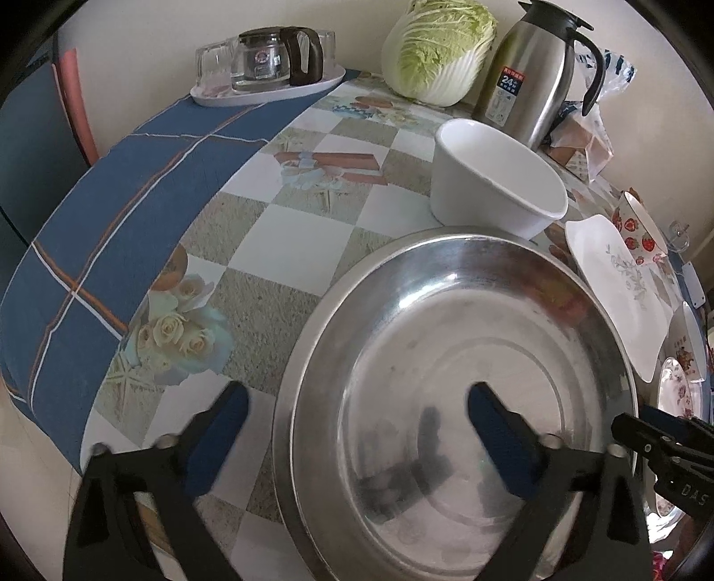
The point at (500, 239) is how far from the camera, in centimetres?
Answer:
I'd say 15.3 centimetres.
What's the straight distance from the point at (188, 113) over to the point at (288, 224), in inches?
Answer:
It comes to 12.6 inches.
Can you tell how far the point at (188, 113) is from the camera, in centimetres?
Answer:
I'd say 27.2 centimetres.
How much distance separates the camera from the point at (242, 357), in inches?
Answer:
5.3 inches, roughly.
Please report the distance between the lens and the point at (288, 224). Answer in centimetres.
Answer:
Depth: 18.0 centimetres.
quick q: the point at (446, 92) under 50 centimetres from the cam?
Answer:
Yes
